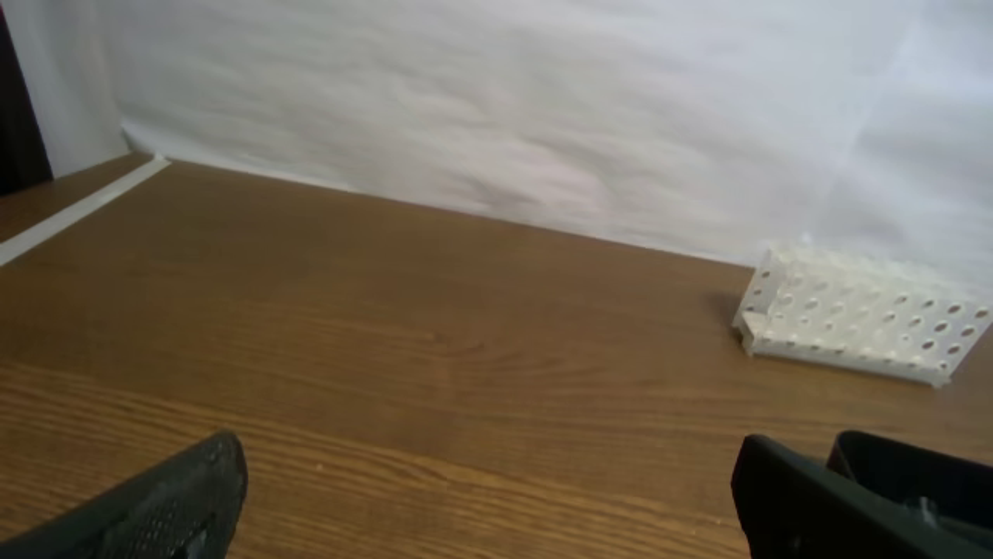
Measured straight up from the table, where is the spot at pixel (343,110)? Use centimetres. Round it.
The spot at pixel (343,110) is 10 cm above the table.
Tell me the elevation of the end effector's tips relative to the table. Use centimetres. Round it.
The tool tip's height over the table is 17 cm.
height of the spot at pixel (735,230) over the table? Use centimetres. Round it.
The spot at pixel (735,230) is 4 cm above the table.
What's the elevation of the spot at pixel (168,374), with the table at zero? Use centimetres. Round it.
Relative to the table, the height of the spot at pixel (168,374) is 0 cm.
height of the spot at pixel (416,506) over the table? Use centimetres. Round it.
Measured up from the table, the spot at pixel (416,506) is at 0 cm.
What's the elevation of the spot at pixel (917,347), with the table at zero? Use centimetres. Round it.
Relative to the table, the height of the spot at pixel (917,347) is 3 cm.
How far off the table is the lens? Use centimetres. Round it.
The lens's height over the table is 25 cm.
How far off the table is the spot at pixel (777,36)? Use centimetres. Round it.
The spot at pixel (777,36) is 25 cm above the table.
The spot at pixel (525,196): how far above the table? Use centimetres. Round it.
Measured up from the table, the spot at pixel (525,196) is at 4 cm.
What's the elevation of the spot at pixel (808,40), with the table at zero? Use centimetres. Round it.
The spot at pixel (808,40) is 25 cm above the table.
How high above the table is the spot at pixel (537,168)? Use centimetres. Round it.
Relative to the table, the height of the spot at pixel (537,168) is 7 cm.
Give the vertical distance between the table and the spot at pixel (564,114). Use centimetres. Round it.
Relative to the table, the height of the spot at pixel (564,114) is 14 cm.
